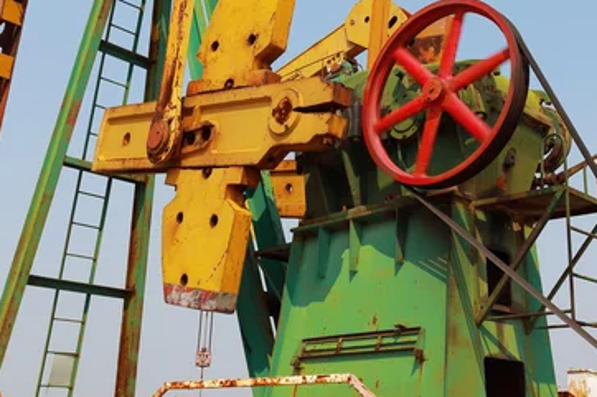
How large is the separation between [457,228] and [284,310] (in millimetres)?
2910

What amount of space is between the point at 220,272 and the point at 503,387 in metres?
3.38

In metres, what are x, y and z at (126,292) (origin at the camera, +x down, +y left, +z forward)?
(1.48, 2.71, 13.08)

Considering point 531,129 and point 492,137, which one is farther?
point 531,129

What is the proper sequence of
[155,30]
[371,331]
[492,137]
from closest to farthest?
[492,137], [371,331], [155,30]

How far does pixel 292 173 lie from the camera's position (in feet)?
39.9

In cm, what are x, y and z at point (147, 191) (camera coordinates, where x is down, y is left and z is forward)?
(-12, 248, 1354)

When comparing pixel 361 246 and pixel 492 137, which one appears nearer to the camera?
pixel 492 137

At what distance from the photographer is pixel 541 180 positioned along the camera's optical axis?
934 centimetres

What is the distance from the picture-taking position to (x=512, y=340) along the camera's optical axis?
28.1ft

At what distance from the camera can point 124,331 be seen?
1312 centimetres

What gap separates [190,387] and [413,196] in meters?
2.97

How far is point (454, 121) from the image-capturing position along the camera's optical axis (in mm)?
8554

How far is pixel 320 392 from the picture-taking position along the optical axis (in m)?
8.66

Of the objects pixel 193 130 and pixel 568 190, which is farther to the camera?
pixel 193 130

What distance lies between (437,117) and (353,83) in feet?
6.92

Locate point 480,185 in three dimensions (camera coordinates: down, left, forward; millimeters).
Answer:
(-142, -1997, 8656)

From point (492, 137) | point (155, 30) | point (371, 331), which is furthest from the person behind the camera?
point (155, 30)

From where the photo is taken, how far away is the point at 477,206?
851cm

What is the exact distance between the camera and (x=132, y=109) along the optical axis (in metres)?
10.6

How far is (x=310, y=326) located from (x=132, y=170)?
318cm

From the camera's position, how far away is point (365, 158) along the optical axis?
941cm

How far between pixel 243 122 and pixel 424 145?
2.36 m
